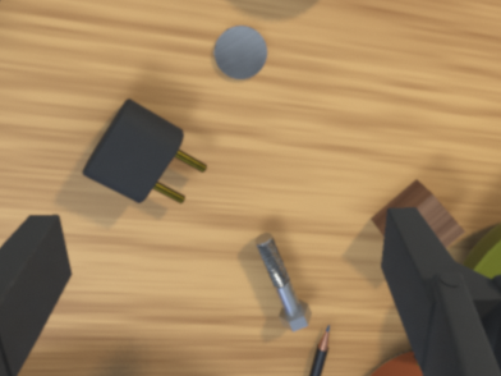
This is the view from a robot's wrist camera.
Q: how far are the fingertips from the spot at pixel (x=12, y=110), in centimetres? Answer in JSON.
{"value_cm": 13.0}
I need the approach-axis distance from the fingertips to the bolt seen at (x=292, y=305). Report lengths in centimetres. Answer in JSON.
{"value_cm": 8.4}
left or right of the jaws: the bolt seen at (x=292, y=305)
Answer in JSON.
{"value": "right"}
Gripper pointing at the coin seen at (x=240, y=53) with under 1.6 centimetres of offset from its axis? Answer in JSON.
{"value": false}
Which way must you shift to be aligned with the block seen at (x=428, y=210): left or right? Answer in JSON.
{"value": "right"}
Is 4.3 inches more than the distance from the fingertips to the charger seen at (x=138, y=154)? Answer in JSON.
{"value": true}
